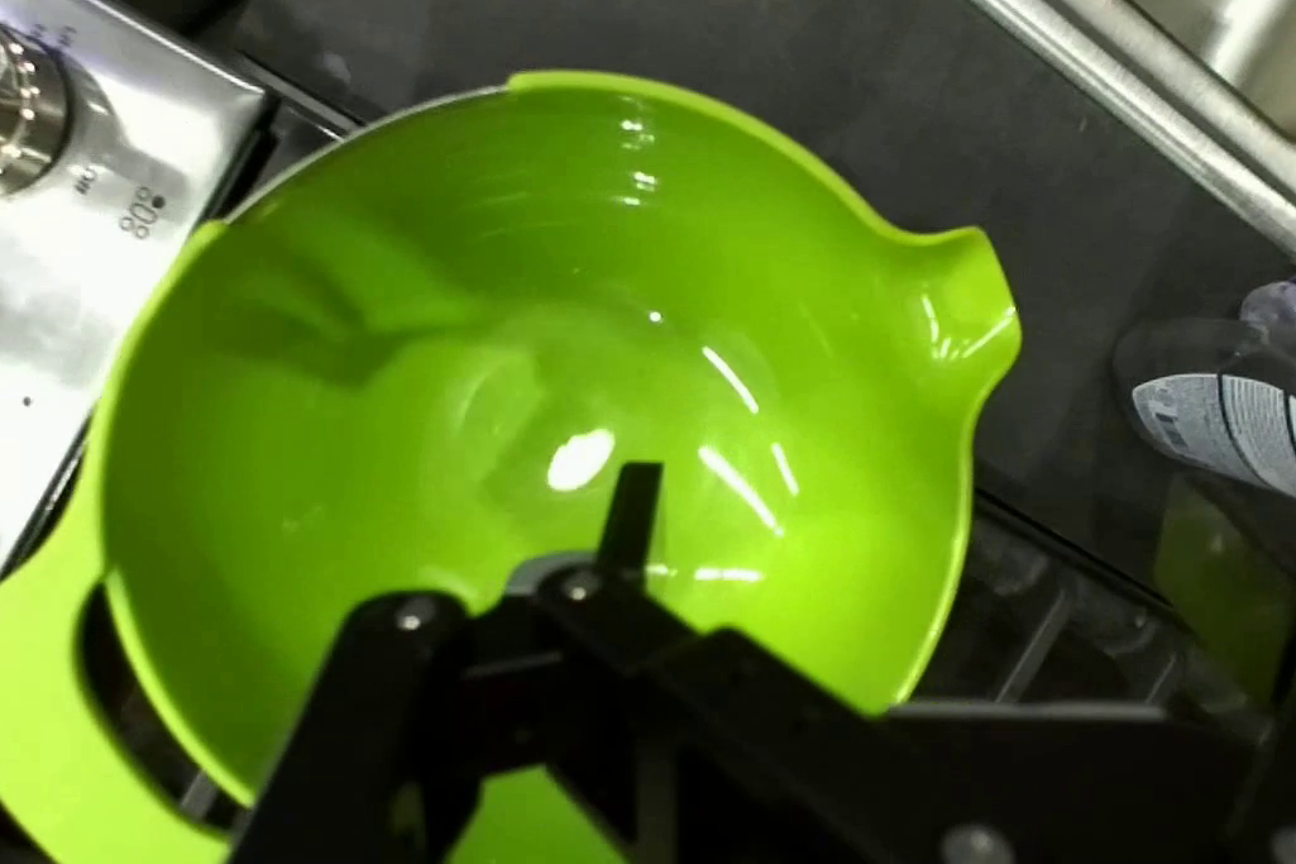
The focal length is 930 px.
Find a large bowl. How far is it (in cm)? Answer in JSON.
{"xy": [515, 358], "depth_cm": 26.8}
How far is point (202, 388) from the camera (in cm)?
20.3
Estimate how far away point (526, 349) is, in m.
0.268
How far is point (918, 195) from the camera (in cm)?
41.7
